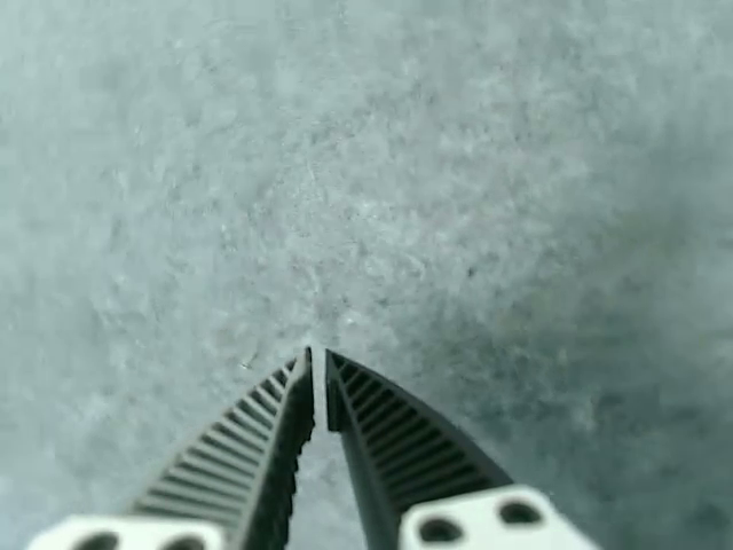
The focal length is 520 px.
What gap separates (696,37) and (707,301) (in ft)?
0.270

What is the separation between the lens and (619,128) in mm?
160

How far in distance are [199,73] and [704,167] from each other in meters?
0.193

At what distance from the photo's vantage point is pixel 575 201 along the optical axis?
0.523 feet

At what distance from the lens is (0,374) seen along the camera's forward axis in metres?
0.211

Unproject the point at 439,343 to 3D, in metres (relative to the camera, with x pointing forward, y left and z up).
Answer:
(0.161, -0.023, -0.024)

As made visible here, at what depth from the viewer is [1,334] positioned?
21.8cm

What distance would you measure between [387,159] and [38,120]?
18.1 cm

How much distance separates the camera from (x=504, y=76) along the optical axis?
6.95 inches

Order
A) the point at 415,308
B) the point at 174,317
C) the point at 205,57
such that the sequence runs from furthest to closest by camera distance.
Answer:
the point at 205,57, the point at 174,317, the point at 415,308

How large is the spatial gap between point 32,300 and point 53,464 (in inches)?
2.68

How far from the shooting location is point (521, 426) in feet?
0.489

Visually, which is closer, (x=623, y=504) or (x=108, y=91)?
(x=623, y=504)

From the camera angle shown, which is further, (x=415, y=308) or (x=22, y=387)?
(x=22, y=387)

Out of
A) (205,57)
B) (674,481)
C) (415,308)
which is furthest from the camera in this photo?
(205,57)

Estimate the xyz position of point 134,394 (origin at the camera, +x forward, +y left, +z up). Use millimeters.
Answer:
(191, 85, -47)

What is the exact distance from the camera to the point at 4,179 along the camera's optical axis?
248 millimetres

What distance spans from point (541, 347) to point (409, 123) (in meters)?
0.089

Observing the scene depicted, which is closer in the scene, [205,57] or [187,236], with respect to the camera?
[187,236]

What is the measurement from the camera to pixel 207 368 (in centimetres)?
18.5

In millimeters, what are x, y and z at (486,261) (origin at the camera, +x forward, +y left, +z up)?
(163, -38, 2)

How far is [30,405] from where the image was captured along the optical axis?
0.662 ft

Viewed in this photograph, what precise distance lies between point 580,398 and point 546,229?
0.051 meters
